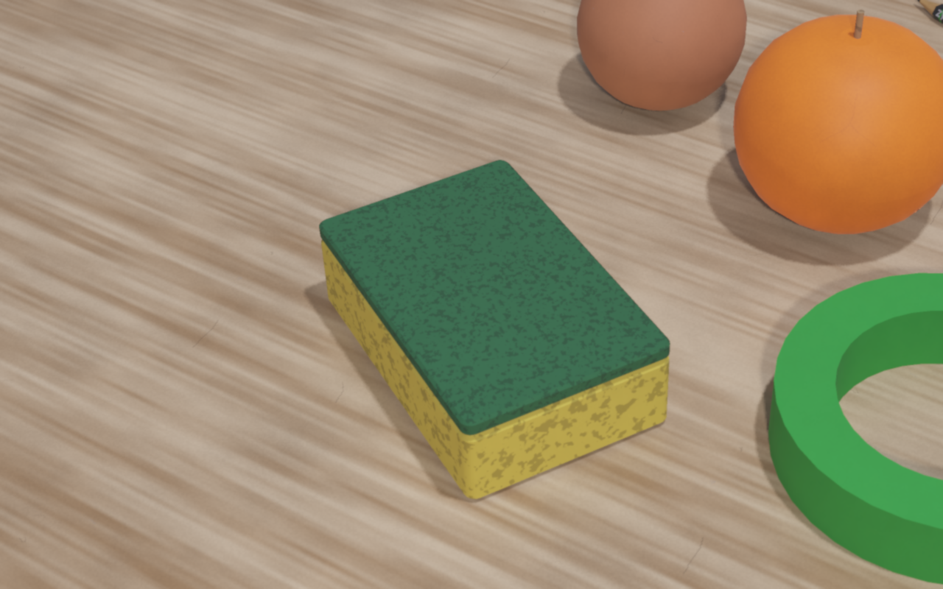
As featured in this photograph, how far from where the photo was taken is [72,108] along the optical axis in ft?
2.283

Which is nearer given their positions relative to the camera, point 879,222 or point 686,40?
point 879,222

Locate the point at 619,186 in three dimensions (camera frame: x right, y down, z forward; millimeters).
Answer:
(56, -41, 641)

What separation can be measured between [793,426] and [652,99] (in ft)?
0.607

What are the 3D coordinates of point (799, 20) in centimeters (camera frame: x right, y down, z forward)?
(14.1, -11.8, 72.3)

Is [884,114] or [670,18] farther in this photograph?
[670,18]

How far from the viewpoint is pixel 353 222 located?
575 millimetres

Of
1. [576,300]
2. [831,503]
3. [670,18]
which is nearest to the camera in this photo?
[831,503]

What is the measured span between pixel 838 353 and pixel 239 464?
195 mm

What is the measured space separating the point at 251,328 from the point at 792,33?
0.217m

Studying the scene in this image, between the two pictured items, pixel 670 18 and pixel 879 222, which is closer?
pixel 879 222

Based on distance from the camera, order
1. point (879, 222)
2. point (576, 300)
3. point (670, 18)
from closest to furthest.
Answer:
point (576, 300) < point (879, 222) < point (670, 18)

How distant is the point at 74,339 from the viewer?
1.932 feet

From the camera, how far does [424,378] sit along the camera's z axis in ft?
1.707

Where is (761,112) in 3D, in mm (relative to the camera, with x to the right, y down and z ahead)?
(100, -63, 582)

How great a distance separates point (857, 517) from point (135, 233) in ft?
0.954

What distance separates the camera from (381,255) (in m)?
0.561

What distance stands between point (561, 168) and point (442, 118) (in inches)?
2.33

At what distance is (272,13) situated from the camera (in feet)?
2.445

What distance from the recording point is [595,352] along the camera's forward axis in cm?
52.1

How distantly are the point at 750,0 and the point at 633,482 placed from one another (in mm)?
291

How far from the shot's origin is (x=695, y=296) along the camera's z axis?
59.2 cm

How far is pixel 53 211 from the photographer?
2.113 feet
